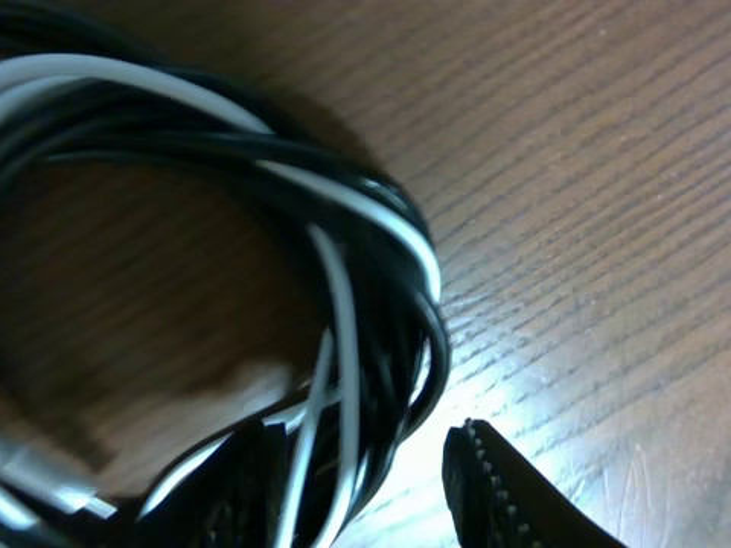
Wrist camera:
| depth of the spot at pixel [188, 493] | 2.6 in. |
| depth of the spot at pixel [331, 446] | 4.2 in. |
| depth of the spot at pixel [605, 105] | 4.4 in. |
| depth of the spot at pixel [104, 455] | 4.3 in. |
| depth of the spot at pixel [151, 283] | 4.0 in. |
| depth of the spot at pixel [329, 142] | 4.0 in. |
